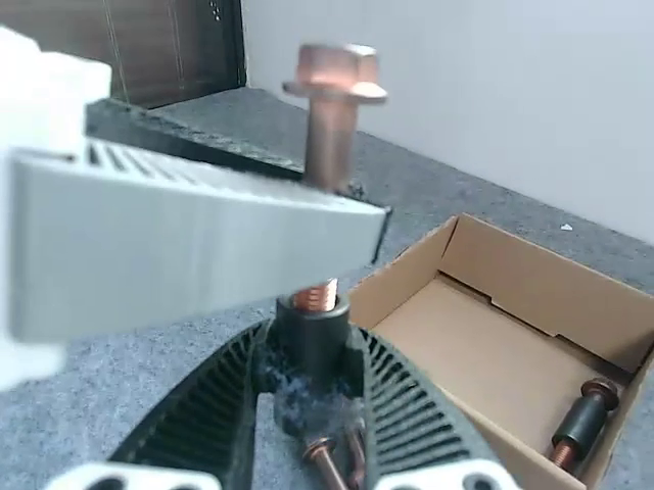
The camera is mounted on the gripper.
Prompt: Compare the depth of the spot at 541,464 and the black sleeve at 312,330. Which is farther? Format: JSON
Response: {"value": "spot at 541,464"}

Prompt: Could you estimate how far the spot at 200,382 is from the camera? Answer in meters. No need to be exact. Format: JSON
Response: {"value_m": 0.10}

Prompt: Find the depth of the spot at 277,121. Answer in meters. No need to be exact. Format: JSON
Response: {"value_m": 0.66}

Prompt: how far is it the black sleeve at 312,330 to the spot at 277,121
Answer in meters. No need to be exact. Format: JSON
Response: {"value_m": 0.59}

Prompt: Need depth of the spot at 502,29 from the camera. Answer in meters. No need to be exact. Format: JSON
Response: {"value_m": 0.45}

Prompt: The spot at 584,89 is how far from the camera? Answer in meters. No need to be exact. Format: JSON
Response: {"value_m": 0.41}

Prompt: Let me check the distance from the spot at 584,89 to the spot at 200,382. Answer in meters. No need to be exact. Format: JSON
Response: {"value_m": 0.44}

